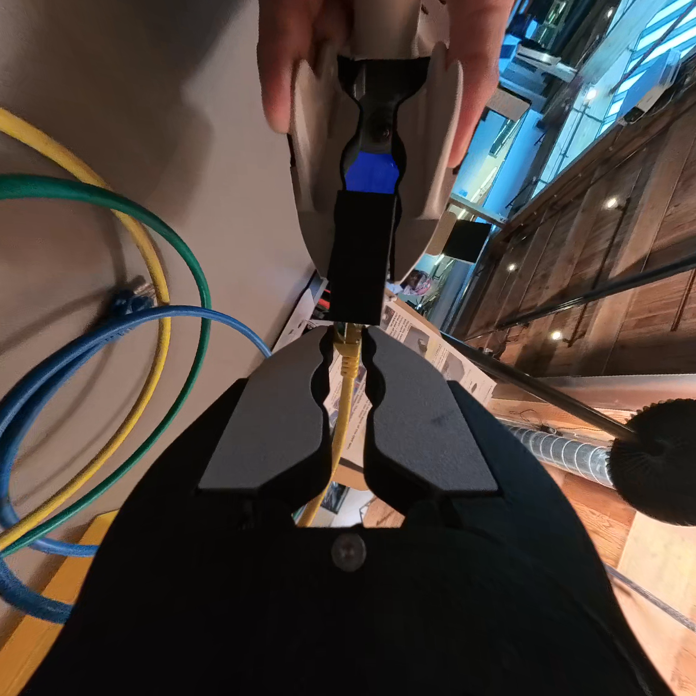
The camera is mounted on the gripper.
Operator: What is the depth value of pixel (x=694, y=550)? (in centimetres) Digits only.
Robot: 185.8
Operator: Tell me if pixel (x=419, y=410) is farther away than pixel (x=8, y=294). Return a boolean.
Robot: False
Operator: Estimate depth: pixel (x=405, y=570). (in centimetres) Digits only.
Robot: 4.8
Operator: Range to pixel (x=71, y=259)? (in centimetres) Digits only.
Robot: 12.5
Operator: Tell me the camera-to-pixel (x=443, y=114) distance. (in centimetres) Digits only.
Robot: 10.9
